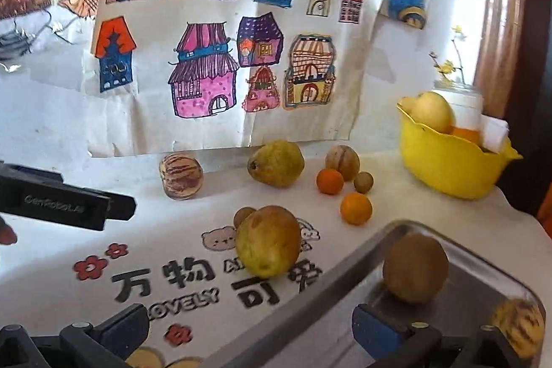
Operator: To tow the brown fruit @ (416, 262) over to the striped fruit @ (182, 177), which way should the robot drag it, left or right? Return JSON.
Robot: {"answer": "left"}
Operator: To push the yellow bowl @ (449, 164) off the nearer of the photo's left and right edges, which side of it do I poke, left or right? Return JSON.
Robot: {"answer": "left"}
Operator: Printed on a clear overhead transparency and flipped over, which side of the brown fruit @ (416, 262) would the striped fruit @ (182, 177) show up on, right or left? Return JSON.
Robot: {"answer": "right"}
